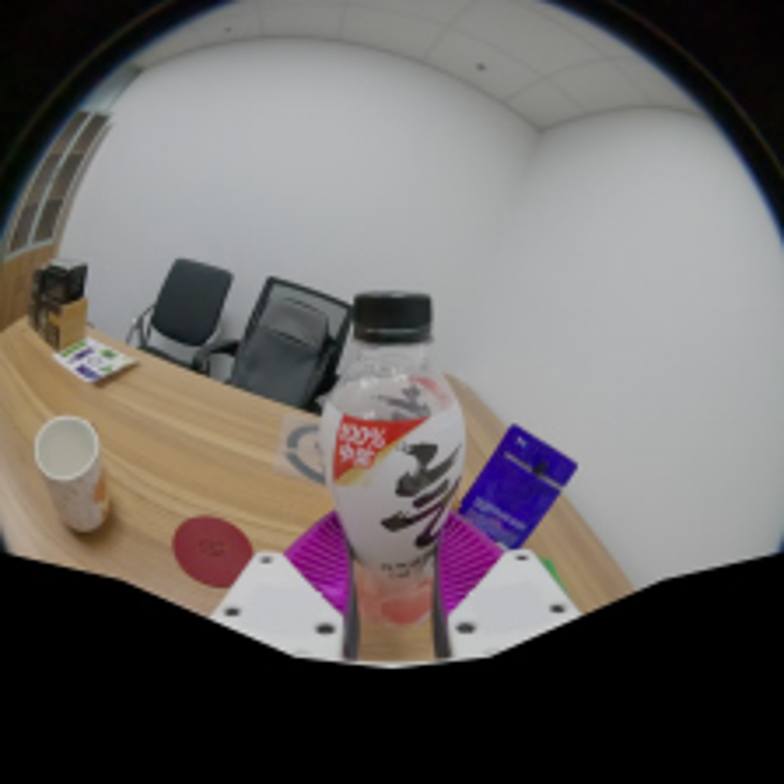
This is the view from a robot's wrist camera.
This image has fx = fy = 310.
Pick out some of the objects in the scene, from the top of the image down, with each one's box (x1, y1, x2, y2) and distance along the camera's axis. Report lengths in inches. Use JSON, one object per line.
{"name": "black office chair", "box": [126, 259, 234, 368], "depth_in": 45.4}
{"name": "black office chair", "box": [192, 276, 350, 413], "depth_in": 42.1}
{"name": "blue pouch", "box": [458, 424, 578, 550], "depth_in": 15.2}
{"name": "red round coaster", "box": [172, 518, 252, 588], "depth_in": 9.2}

